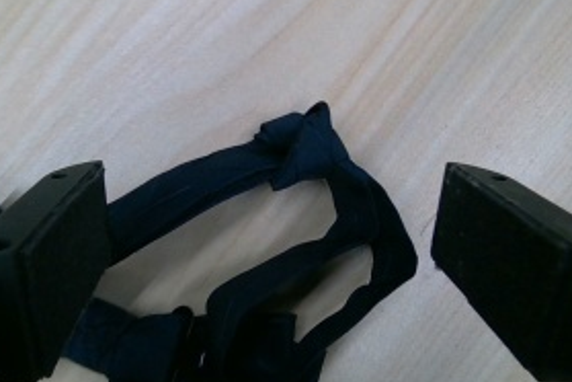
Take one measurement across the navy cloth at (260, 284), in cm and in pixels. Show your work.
Physical size ≈ 8.7 cm
Edge pixels: (107, 375), (392, 207)
Size in the image = √((392 − 107)² + (375 − 207)²) = 331 px
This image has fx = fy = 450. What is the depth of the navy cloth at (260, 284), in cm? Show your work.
Distance = focal length × physical size / size in the image = 450 × 8.7 / 331 = 11.8 cm
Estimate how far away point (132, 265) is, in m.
0.13
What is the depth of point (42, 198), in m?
0.08
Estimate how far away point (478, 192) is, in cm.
8.7
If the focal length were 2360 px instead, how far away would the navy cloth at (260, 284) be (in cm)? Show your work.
Distance = focal length × physical size / size in the image = 2360 × 8.7 / 331 = 62.0 cm
